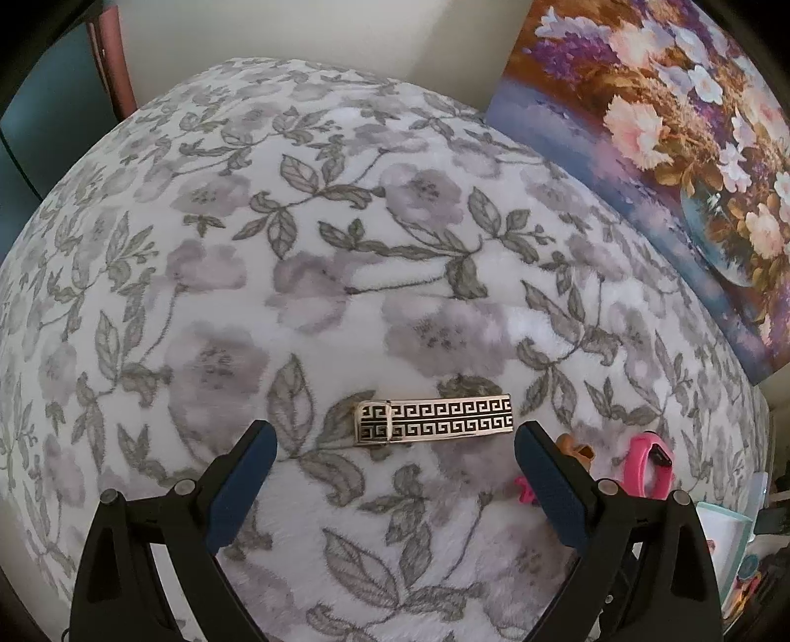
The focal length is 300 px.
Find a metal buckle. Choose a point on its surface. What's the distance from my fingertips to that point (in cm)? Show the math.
Where the fingertips would meet: pixel (393, 418), depth: about 13.1 cm
Metal buckle: pixel (415, 420), depth: about 13.8 cm
Forward = object depth - fingertip depth = 13.8 - 13.1 = 0.7 cm
Right of the fingertips: about 1.0 cm
Down from the fingertips: about 0.3 cm
Total distance = sqrt(forward^2 + right^2 + down^2) = sqrt(0.7^2 + 1.0^2 + 0.3^2) = 1.3 cm
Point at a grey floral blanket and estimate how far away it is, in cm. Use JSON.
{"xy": [292, 241], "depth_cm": 17.9}
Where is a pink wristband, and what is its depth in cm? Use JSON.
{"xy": [643, 447], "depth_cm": 14.6}
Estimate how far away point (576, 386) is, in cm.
16.9
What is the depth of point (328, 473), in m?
0.137
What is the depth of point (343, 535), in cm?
12.7
